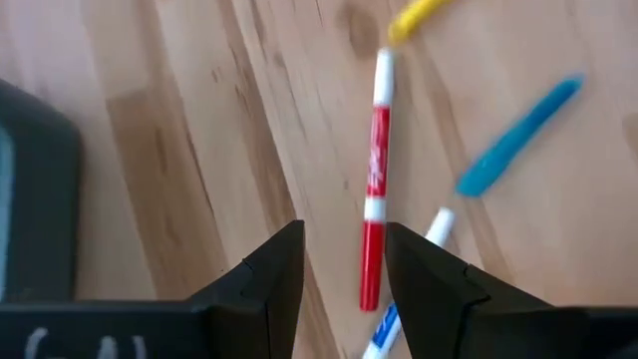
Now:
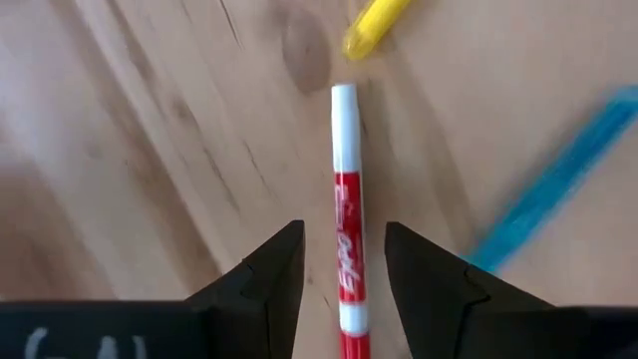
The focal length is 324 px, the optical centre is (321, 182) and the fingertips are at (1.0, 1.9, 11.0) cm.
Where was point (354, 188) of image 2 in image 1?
[385, 115]
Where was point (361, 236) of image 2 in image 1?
[387, 149]
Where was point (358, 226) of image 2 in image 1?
[385, 141]
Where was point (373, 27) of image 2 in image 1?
[409, 19]
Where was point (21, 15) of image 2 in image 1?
out of view
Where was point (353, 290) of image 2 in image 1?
[377, 187]
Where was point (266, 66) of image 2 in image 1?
[338, 41]
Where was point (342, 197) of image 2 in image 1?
[377, 121]
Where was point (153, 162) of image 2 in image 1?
[252, 89]
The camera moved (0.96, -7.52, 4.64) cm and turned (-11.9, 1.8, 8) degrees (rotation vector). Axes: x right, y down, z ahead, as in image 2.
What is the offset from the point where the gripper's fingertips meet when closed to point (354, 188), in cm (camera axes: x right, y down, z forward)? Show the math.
Same point in image 1: (385, 115)
Lens distortion: small
Corrected for the turn = (385, 115) rotated by (11.9, -1.8, -8) degrees = (363, 33)
Shift in y = 33 - 188 = -155 px
Pixels from centre = 33 - 182 = -149 px
Depth = (focal length * move down - pixels from centre * move ahead) / shift = (324 * (-7.52) - (-149) * 4.64) / (-155) = (-2436.48 - (-691.36)) / (-155) = -1745.12 / (-155) = 11.3 cm
Right of the camera = (x - centre x) * depth / focal length = (354 - 321) * 11.3 / 324 = 1.2 cm
Down from the camera = (y - centre y) * depth / focal length = (188 - 182) * 11.3 / 324 = 0.2 cm
Offset = (right, down, depth) - fingertips = (1.2, 0.2, 11.3) - (1.0, 1.9, 11.0) = (0.2, -1.7, 0.3) cm
Would closing now pinch that exact spot? maybe
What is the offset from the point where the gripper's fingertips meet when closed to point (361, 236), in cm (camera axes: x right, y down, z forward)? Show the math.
Same point in image 1: (387, 149)
Lens distortion: small
Corrected for the turn = (387, 149) rotated by (11.9, -1.8, -8) degrees = (369, 70)
Shift in y = 70 - 236 = -166 px
Pixels from centre = 70 - 182 = -112 px
Depth = (focal length * move down - pixels from centre * move ahead) / shift = (324 * (-7.52) - (-112) * 4.64) / (-166) = (-2436.48 - (-519.68)) / (-166) = -1916.8 / (-166) = 11.5 cm
Right of the camera = (x - centre x) * depth / focal length = (361 - 321) * 11.5 / 324 = 1.4 cm
Down from the camera = (y - centre y) * depth / focal length = (236 - 182) * 11.5 / 324 = 1.9 cm
Offset = (right, down, depth) - fingertips = (1.4, 1.9, 11.5) - (1.0, 1.9, 11.0) = (0.4, 0.0, 0.5) cm
Would closing now pinch that exact spot? maybe
